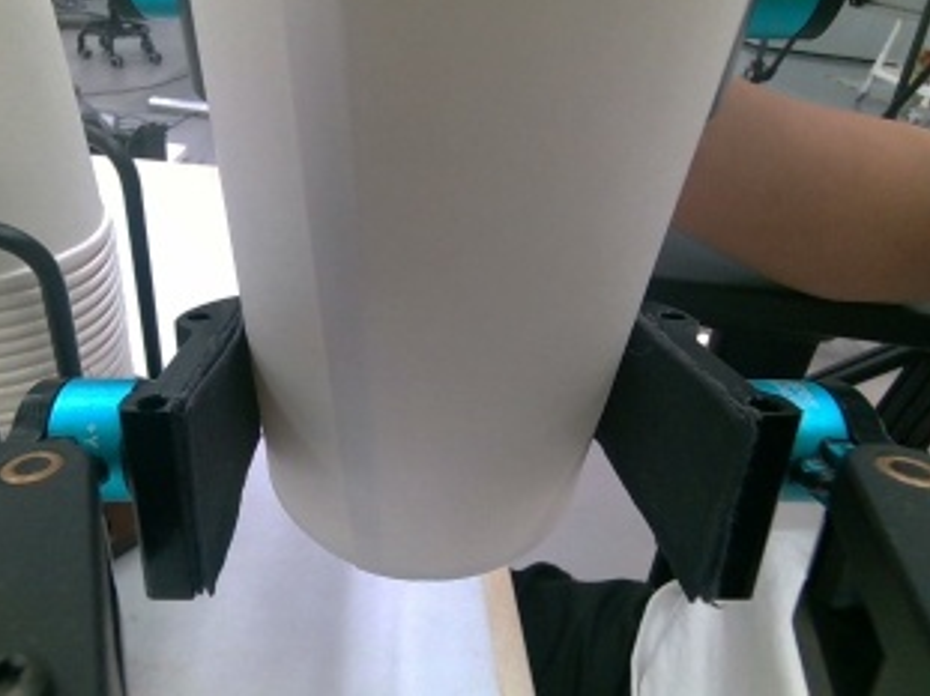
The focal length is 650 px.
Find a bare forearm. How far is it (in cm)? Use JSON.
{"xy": [820, 192], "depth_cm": 28.4}
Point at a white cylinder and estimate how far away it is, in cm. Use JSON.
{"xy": [462, 117], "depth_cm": 5.7}
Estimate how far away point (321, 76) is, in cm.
5.7
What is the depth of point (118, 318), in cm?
21.6
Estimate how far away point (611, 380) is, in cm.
9.1
